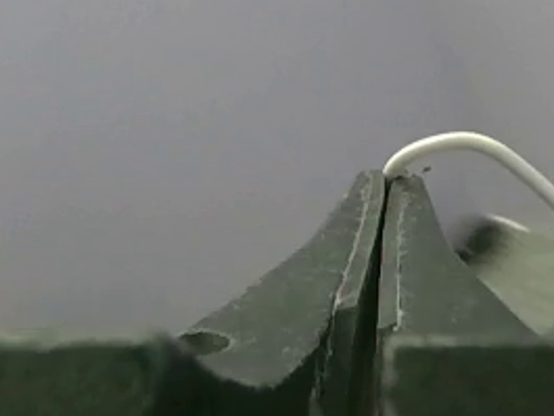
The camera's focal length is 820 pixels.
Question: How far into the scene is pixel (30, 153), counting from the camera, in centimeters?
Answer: About 91.8 centimeters

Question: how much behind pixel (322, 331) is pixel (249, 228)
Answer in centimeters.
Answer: About 98.9 centimeters

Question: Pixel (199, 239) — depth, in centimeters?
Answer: About 103.7 centimeters

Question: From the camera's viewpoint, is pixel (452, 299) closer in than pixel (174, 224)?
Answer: Yes

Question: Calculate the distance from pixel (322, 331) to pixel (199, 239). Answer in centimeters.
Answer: About 95.9 centimeters

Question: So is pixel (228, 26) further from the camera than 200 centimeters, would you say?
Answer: No

